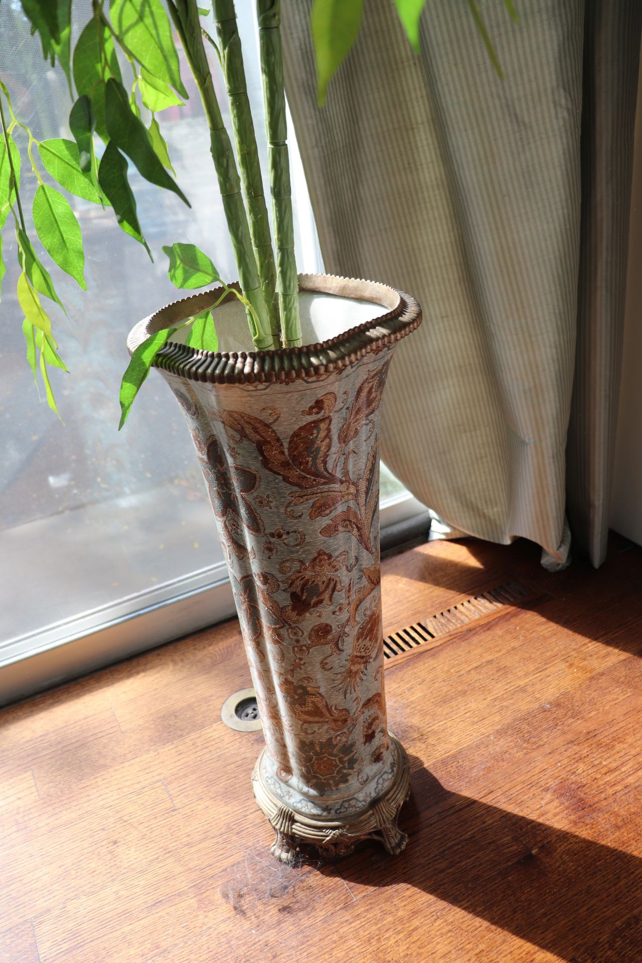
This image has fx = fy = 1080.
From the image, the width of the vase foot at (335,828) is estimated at 144 millimetres.
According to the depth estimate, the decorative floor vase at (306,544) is 1007 millimetres from the camera.
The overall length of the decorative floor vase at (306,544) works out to 553 millimetres.
